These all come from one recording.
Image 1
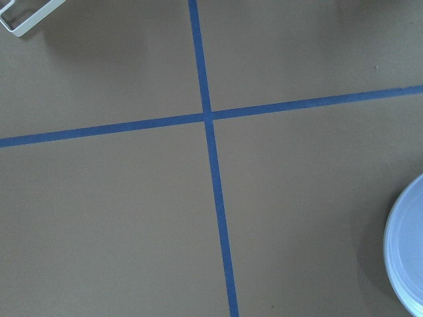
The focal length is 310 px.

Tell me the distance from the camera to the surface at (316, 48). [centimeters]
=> Approx. 36.1 centimeters.
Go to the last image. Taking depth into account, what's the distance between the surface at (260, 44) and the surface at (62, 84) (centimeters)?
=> Approx. 23.3 centimeters.
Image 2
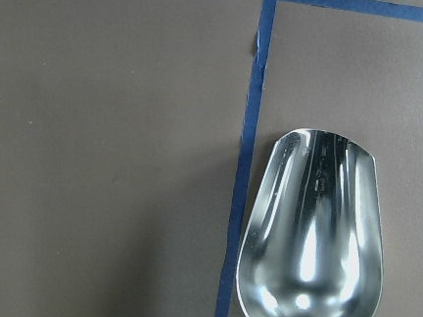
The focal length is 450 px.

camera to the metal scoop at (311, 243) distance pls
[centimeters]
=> Approx. 31.3 centimeters.
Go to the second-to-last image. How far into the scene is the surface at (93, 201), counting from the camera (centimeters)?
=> Approx. 34.9 centimeters.
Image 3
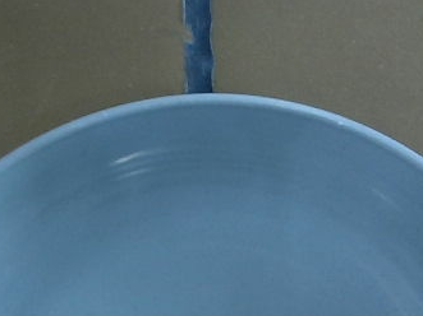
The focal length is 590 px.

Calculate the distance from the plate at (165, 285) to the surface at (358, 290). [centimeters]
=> Approx. 6.0 centimeters.
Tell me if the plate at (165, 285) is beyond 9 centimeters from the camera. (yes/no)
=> Yes.
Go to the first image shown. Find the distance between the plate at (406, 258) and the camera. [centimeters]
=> Approx. 35.5 centimeters.
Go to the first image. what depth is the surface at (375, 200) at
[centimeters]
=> Approx. 36.0 centimeters.
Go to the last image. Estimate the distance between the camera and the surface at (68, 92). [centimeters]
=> Approx. 19.6 centimeters.
